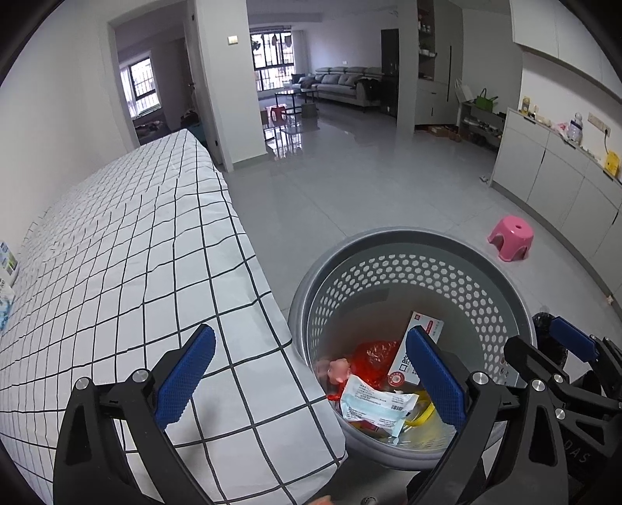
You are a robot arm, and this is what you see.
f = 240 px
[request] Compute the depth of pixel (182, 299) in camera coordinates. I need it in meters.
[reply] 0.198
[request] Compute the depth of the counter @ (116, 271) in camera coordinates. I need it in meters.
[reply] 0.230
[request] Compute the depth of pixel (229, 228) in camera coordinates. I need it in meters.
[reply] 0.266
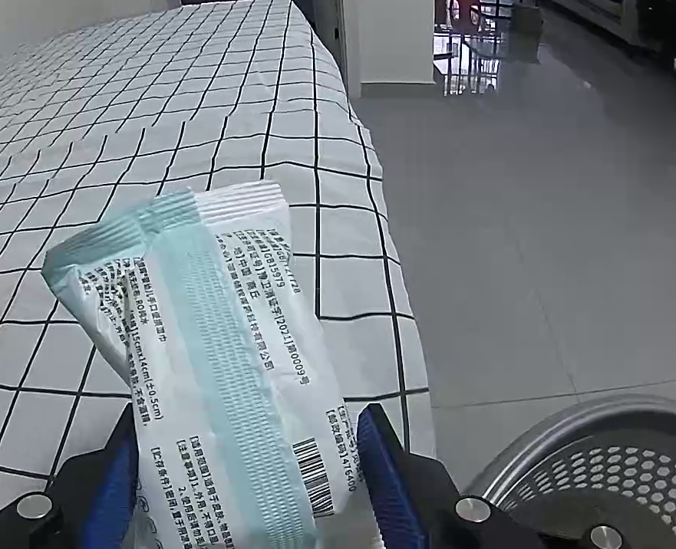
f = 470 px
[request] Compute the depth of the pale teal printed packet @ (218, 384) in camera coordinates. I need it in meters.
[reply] 0.096
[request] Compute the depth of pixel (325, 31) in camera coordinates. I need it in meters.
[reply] 2.502
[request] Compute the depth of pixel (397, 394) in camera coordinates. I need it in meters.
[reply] 0.203
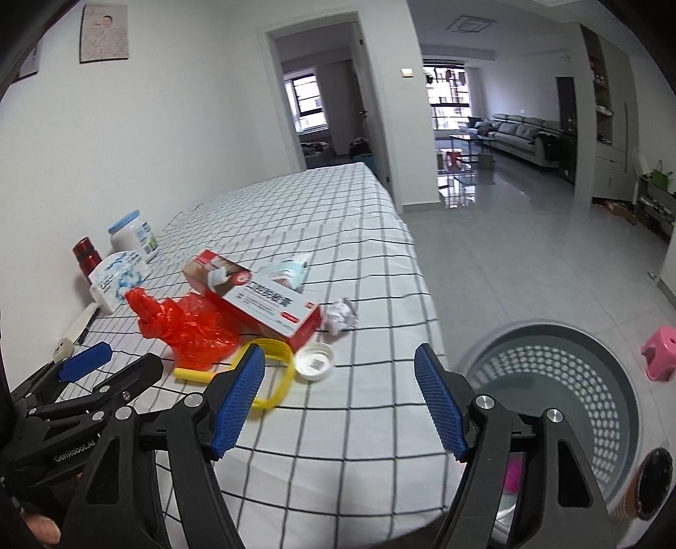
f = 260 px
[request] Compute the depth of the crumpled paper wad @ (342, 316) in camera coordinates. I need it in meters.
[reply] 0.272
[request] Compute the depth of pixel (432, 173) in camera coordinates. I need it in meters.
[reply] 2.086
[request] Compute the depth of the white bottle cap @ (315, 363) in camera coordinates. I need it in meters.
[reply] 0.252
